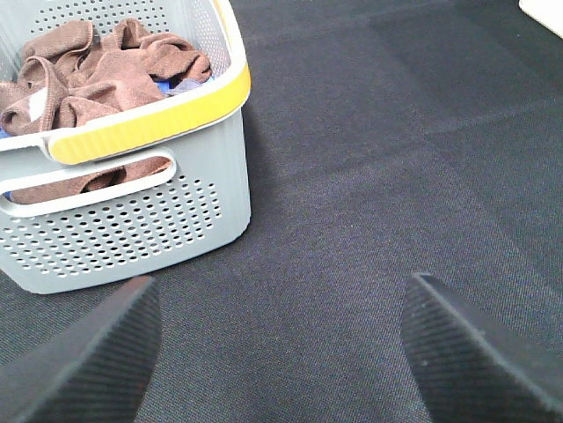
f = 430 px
(1) The grey perforated basket seen at (x=124, y=239) is how far from the camera?
Solution: 36.0 centimetres.
(2) How far away does the crumpled brown towel seen at (x=98, y=66) sit from the point where this was shot?
Solution: 52.8 centimetres.
(3) Is distance camera to the spot at (x=21, y=55) smaller than 30 centimetres? True or false?
Solution: False.
